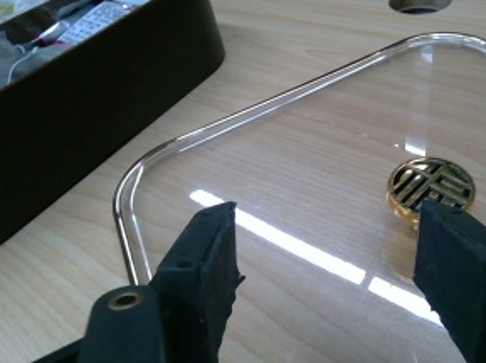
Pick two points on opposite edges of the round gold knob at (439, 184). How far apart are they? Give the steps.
Actual span ≈ 3.4 cm
Endpoints: (389, 203), (468, 174)
Apparent span = √((468 − 389)² + (203 − 174)²) = 84 px
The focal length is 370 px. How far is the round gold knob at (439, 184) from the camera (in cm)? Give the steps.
Distance from the camera = focal length × actual span / apparent span = 370 × 3.4 / 84 = 15.0 cm
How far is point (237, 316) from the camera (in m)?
0.151
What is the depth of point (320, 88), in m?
0.245
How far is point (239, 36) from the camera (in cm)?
31.0
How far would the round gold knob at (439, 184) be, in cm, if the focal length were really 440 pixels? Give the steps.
Distance from the camera = focal length × actual span / apparent span = 440 × 3.4 / 84 = 17.8 cm
